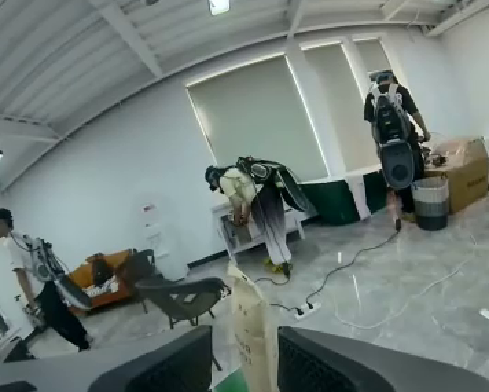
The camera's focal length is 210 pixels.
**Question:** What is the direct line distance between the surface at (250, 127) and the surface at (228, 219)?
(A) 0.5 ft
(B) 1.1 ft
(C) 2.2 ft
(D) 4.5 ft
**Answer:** D

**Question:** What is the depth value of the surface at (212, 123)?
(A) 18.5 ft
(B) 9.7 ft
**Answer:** B

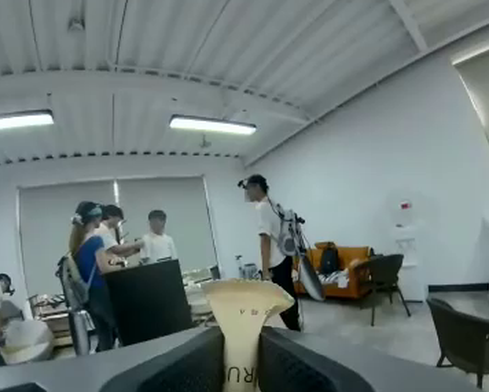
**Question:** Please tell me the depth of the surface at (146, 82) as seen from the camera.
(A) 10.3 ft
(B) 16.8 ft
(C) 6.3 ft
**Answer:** C

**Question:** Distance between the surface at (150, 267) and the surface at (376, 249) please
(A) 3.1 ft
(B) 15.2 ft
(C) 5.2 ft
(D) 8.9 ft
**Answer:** D

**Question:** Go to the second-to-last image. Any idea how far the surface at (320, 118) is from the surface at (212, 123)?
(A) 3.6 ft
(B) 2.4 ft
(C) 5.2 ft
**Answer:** C

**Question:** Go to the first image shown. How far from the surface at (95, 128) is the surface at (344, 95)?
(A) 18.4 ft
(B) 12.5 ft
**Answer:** B

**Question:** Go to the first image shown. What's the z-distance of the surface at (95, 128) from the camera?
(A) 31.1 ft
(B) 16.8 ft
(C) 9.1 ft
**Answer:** C

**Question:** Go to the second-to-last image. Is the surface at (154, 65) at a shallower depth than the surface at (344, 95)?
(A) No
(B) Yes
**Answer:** B

